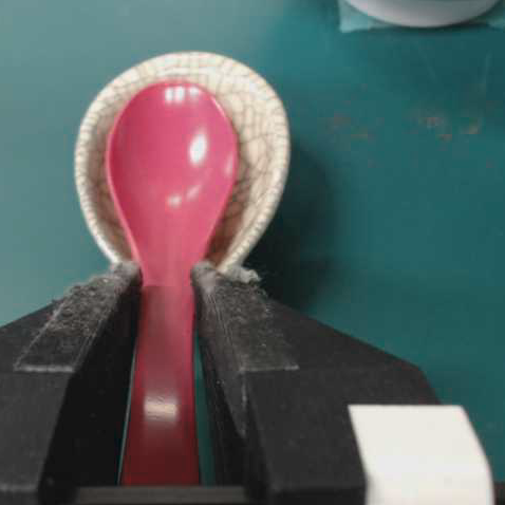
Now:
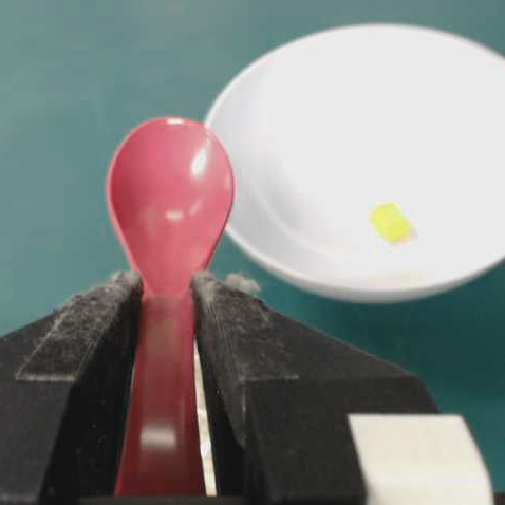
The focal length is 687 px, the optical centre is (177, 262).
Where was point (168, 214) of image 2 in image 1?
moved
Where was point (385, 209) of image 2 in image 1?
out of view
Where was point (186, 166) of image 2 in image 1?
moved
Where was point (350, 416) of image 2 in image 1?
on the gripper
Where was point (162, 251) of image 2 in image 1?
moved
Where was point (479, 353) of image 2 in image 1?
out of view
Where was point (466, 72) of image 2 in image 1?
out of view
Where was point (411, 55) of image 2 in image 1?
out of view
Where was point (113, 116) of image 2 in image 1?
out of view
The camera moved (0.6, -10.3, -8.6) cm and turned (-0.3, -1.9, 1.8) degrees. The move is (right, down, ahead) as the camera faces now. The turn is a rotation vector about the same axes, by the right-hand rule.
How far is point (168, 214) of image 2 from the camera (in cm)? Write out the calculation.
Match in image 1: it moved, so can't triangulate
Depth ≈ 19.2 cm
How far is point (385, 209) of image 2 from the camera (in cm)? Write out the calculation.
Match in image 1: out of view, so can't triangulate
Depth ≈ 33.2 cm
